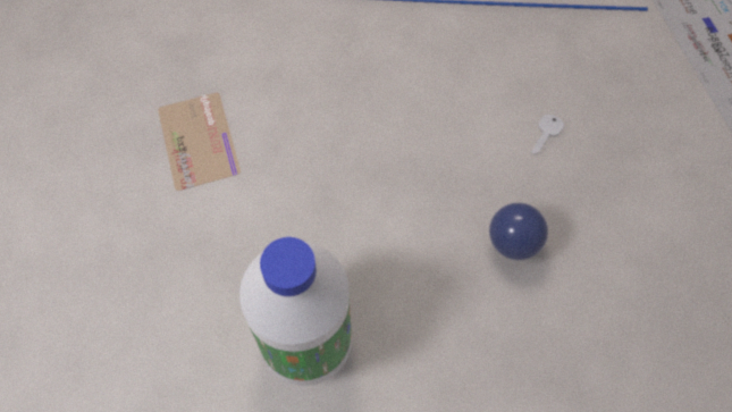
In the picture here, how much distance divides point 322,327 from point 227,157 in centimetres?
22.2

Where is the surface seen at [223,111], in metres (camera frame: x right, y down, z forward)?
(-0.122, -0.080, 0.598)

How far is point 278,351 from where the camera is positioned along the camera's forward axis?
16.62 inches

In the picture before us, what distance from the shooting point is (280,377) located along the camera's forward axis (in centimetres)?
48.8

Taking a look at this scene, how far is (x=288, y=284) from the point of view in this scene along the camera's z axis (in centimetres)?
37.6

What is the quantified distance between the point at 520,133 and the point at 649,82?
0.425 feet

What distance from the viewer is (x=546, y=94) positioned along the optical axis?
0.608m

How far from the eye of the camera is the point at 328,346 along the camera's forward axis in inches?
17.02

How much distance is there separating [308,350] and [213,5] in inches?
14.88

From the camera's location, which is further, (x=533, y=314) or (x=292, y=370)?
(x=533, y=314)

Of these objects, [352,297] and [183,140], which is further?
[183,140]

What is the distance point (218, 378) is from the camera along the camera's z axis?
1.623ft

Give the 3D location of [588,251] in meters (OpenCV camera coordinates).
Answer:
(0.169, 0.034, 0.540)

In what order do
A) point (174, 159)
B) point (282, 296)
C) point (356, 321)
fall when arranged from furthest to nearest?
point (174, 159) → point (356, 321) → point (282, 296)

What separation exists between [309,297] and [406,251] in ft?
0.522

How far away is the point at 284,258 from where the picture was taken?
1.256ft

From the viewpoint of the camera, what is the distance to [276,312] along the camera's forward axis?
0.396 metres
